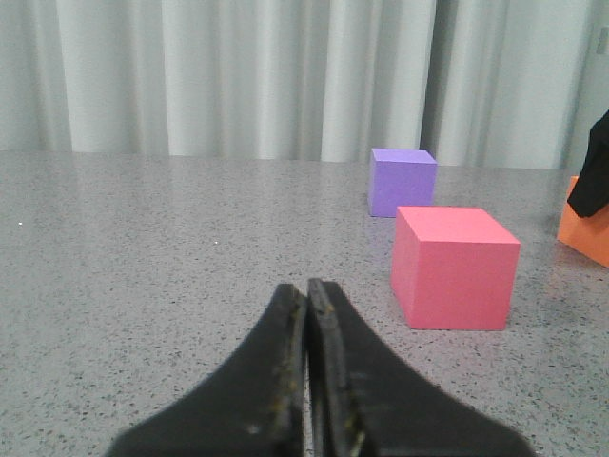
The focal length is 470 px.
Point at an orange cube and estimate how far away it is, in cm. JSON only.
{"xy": [584, 233], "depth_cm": 40.6}
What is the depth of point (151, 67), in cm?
68.5
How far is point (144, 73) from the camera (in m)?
0.693
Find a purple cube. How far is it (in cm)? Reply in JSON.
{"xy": [402, 173], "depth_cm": 46.2}
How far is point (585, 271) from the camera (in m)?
0.374
